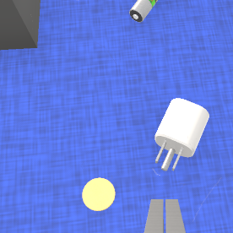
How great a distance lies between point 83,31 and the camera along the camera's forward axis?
29.4cm

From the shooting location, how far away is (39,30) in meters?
0.298

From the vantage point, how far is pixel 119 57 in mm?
280

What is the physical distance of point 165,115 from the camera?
0.748 ft

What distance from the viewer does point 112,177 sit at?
0.238 meters

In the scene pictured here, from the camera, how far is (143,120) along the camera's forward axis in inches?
10.00

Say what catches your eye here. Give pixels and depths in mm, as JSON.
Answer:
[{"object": "charger", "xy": [181, 130], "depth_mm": 218}, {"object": "coin", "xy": [99, 194], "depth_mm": 232}]
